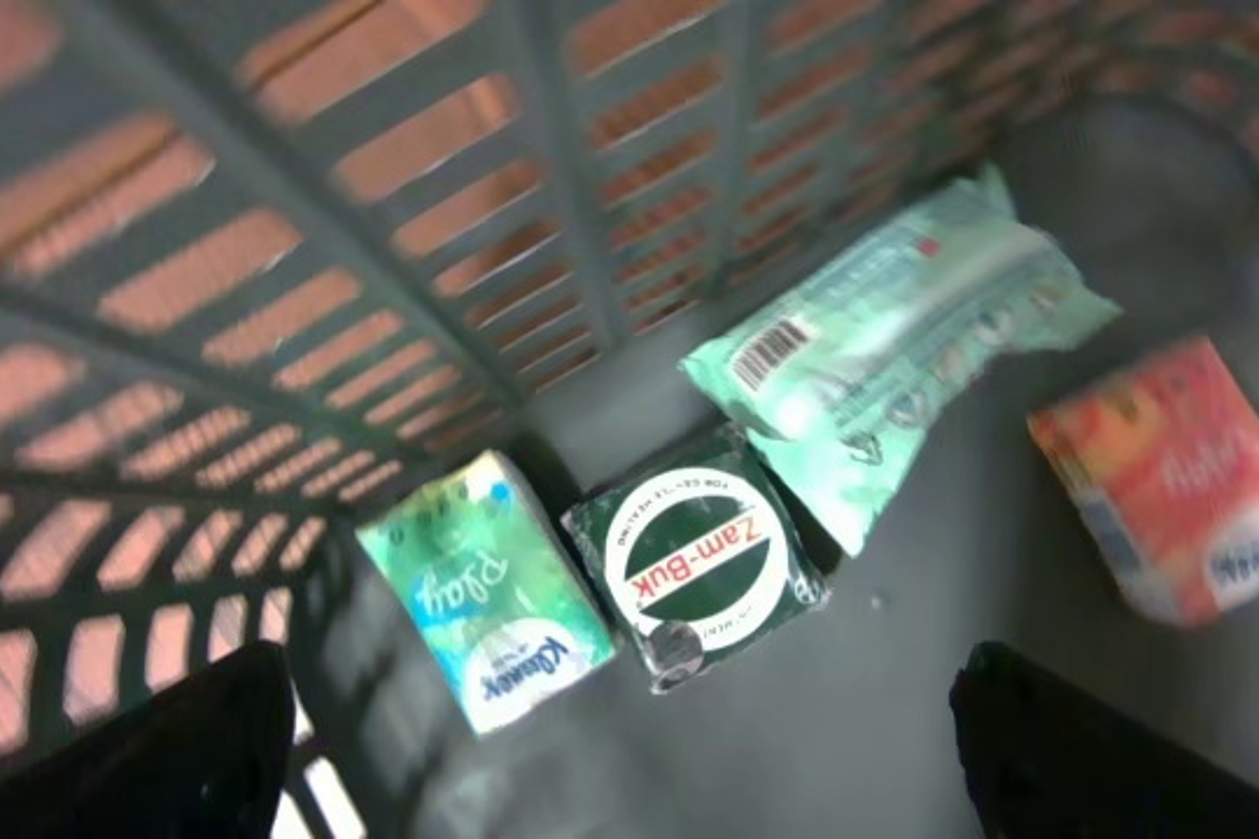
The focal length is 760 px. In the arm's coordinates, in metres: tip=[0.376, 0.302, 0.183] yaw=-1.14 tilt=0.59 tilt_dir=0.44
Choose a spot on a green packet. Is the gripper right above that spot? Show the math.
Green packet: pixel (462, 548)
Spot straight below the gripper: (615, 589)
Offset right in the picture ≈ -0.046 m
Offset up in the picture ≈ 0.012 m
Picture right, in the arm's axes = (cos(yaw), sin(yaw)) = (cos(-1.14), sin(-1.14)) = (0.418, -0.909)
Picture up, in the arm's axes = (-sin(yaw), cos(yaw)) = (0.909, 0.418)
Move = offset right × picture right + offset up × picture up = -0.046 × (0.418, -0.909) + 0.012 × (0.909, 0.418) = (-0.008, 0.047) m
Goal = tip + move = (0.376, 0.302) + (-0.008, 0.047) = (0.368, 0.349) m
Distance to move = √((-0.008)² + 0.047²) = 0.048 m
Lined up (within 0.02 m)? 0.048 ≥ 0.02, so no
